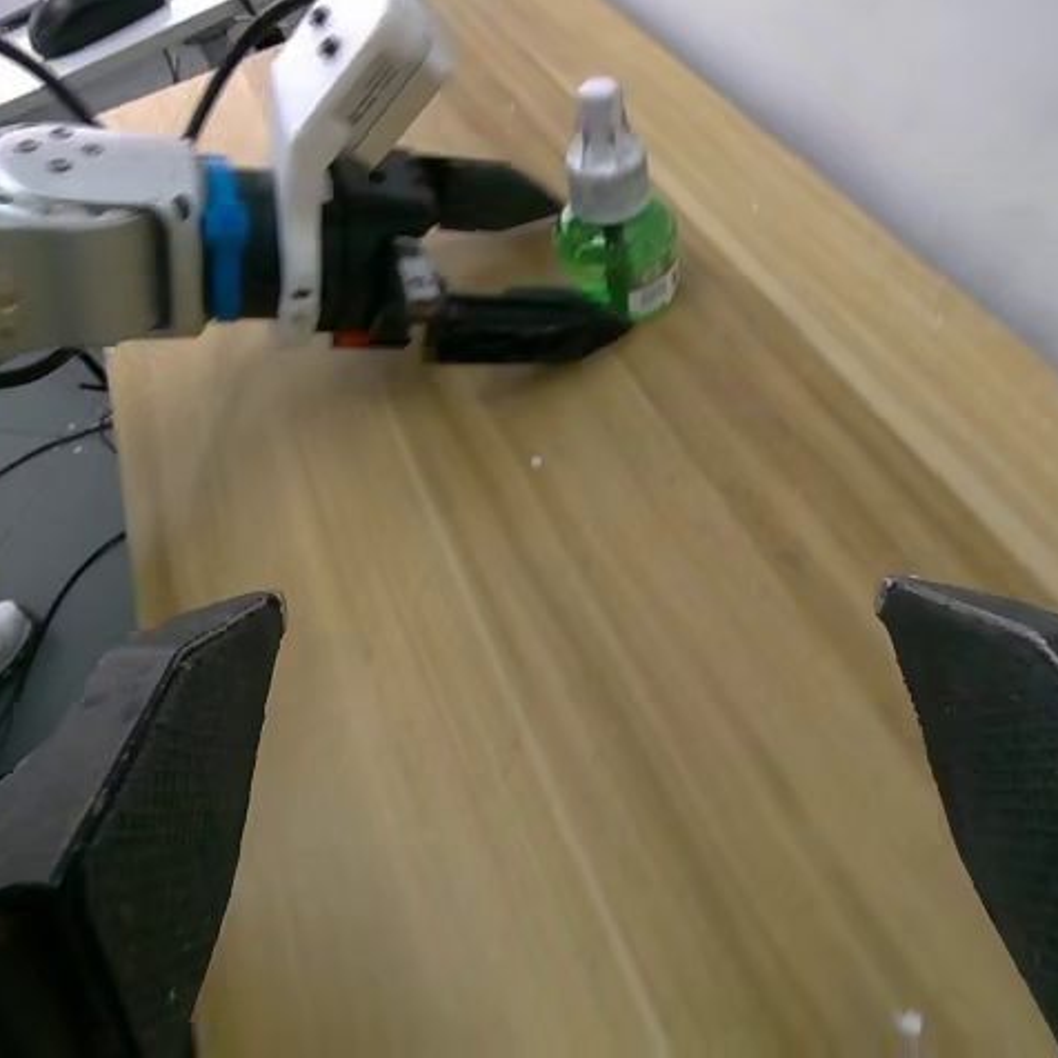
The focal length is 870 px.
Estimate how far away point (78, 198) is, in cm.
24.6
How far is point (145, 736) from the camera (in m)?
0.07
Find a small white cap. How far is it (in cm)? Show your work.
Position in the image: (607, 158)
Edge pixels: (600, 78), (612, 224)
Span in pixels = sqrt((612 - 600)**2 + (224 - 78)**2) = 146 px
Physical span ~ 4.7 cm
Distance from the camera = focal length * physical span / span in pixels = 870 * 4.7 / 146 = 28.0 cm
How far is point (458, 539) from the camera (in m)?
0.29
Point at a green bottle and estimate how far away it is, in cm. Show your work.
Position in the image: (616, 236)
Edge pixels: (616, 83), (616, 310)
Span in pixels = 310 - 83 = 227 px
Physical span ~ 7.8 cm
Distance from the camera = focal length * physical span / span in pixels = 870 * 7.8 / 227 = 29.9 cm
